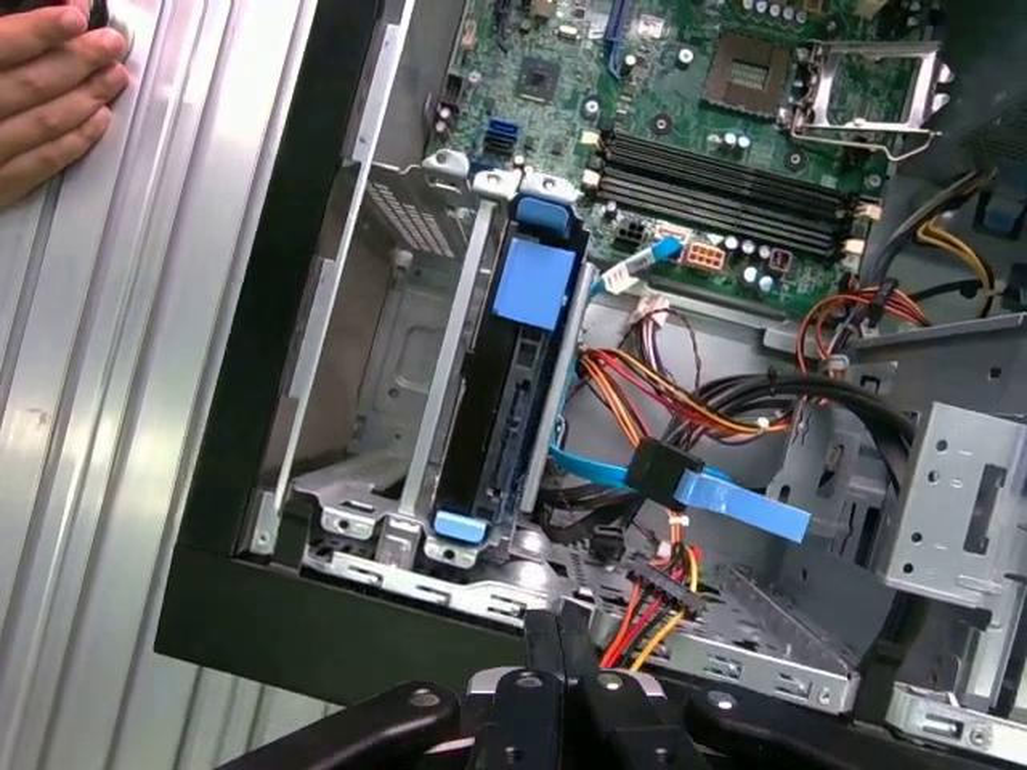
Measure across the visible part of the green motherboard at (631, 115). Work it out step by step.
True size ≈ 24.1 cm
Edges: (450, 76), (886, 170)
Size in pixels = √((886 - 450)² + (170 - 76)²) = 446 px
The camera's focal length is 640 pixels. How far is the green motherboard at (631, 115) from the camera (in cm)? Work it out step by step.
Depth = focal length · true size / size in pixels = 640 · 24.1 / 446 = 34.6 cm
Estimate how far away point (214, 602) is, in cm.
19.3
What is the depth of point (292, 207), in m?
0.192
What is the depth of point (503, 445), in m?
0.212
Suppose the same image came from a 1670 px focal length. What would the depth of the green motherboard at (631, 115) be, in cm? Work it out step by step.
Depth = focal length · true size / size in pixels = 1670 · 24.1 / 446 = 90.2 cm
